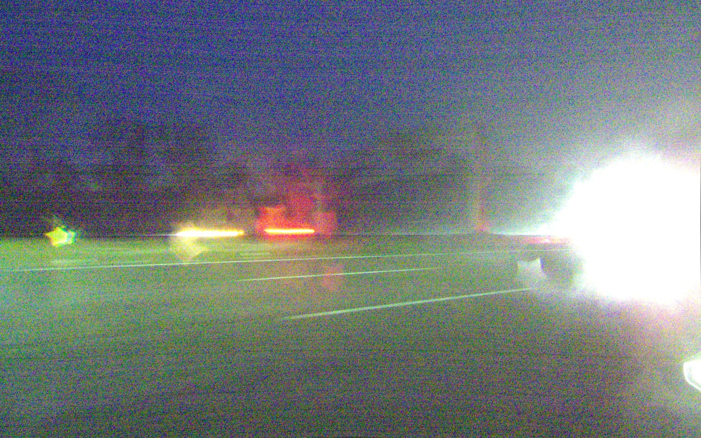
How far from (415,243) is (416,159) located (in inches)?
497

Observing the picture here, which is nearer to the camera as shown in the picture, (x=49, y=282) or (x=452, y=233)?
(x=49, y=282)

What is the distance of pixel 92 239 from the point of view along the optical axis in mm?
11329

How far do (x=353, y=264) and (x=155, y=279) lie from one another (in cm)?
585

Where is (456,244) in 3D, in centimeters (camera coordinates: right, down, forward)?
(557, 120, 1929)

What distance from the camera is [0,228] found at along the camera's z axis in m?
10.2

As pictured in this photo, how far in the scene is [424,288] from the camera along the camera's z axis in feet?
25.8

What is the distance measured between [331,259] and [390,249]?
15.2ft

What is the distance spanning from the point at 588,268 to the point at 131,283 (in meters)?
13.2

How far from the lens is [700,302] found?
23.1ft

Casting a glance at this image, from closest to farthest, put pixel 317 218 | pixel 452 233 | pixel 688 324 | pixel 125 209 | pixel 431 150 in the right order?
pixel 688 324 → pixel 452 233 → pixel 317 218 → pixel 431 150 → pixel 125 209

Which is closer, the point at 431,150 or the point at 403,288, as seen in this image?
the point at 403,288

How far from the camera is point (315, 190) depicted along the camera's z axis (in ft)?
141

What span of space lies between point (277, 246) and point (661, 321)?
11708 millimetres

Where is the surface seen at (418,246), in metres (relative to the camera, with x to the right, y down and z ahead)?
(3.24, 1.18, 17.90)

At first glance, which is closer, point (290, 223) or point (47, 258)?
point (47, 258)

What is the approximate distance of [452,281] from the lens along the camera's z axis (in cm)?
887

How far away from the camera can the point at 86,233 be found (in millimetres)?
13564

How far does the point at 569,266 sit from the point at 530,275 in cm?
298

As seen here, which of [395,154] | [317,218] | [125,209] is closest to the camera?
[317,218]

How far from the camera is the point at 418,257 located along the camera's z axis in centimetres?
1425

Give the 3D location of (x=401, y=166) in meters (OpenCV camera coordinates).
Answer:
(4.08, -4.52, 30.62)

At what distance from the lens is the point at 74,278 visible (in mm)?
8078
